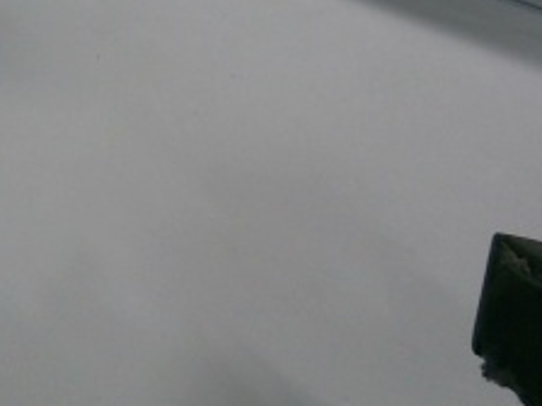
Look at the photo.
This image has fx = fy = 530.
The distance from the camera to the white table at <214, 175> exceeds that to the point at <395, 361> by 0.04 m.
The distance from the camera to the point at <122, 35> exceeds that to the point at <376, 221> by 0.06 m.
The distance from the camera to the point at <192, 122> exceeds that to the point at <194, 387> by 0.07 m.
In camera coordinates, the point at <354, 286> has a depth of 0.17 m.
From where the picture was taken, the point at <482, 264> is about 0.17 m away.
distance from the point at <122, 35> to the white table at <214, 175> is roughly 0.10 m
The distance of the point at <192, 122> from the point at <194, 387> is about 0.11 m.
